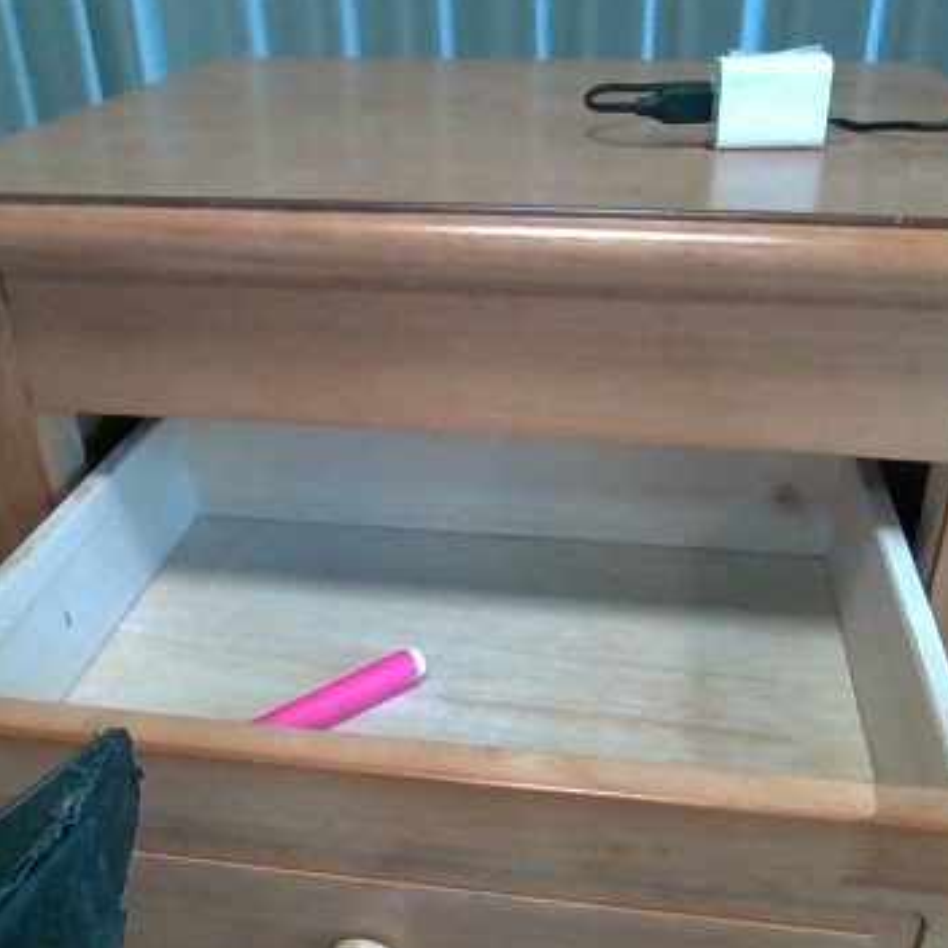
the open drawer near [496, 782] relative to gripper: 0 centimeters left, then 12 centimeters down, then 12 centimeters forward.
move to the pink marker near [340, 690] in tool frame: 6 centimeters left, then 22 centimeters down, then 27 centimeters forward.
